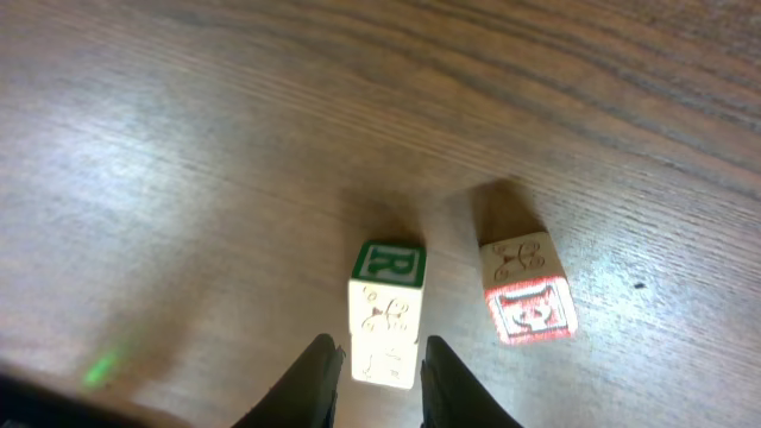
fingers to the butterfly block at pixel (x=527, y=293) forward along the approach axis (cm) = 4.6
the butterfly block at pixel (x=527, y=293) side-to-side offset from the gripper axis (cm) = right: 5.6
